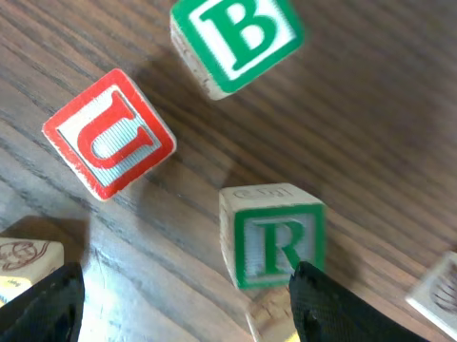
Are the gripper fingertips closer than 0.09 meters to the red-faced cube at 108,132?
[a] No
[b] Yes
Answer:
b
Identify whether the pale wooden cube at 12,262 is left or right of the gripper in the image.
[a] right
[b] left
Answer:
b
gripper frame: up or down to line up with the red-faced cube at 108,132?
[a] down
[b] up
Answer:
b
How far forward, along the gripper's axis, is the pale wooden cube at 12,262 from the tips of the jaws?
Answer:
1.2 centimeters
